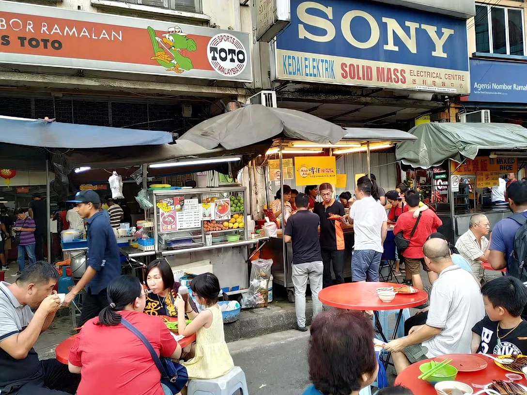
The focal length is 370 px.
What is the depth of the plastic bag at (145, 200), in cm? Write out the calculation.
Edges: (141, 189), (149, 209)
Actual size parallel to the image plane ≈ 32.7 cm
Apparent size = √((149 − 141)² + (209 − 189)²) = 22 px
Depth = focal length × actual size ÷ apparent size = 370 × 32.7 ÷ 22 = 550.0 cm
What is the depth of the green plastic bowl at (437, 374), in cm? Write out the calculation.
Edges: (419, 368), (456, 374)
Actual size parallel to the image plane ≈ 22.3 cm
Apparent size = √((456 − 419)² + (374 − 368)²) = 37 px
Depth = focal length × actual size ÷ apparent size = 370 × 22.3 ÷ 37 = 223.0 cm
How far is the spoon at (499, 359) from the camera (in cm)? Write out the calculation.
Edges: (480, 354), (510, 355)
Actual size parallel to the image plane ≈ 19.5 cm
Apparent size = √((510 − 480)² + (355 − 354)²) = 30 px
Depth = focal length × actual size ÷ apparent size = 370 × 19.5 ÷ 30 = 240.5 cm
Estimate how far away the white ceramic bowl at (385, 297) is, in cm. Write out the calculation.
Edges: (377, 294), (395, 295)
Actual size parallel to the image plane ≈ 17.3 cm
Apparent size = √((395 − 377)² + (295 − 294)²) = 18 px
Depth = focal length × actual size ÷ apparent size = 370 × 17.3 ÷ 18 = 355.6 cm
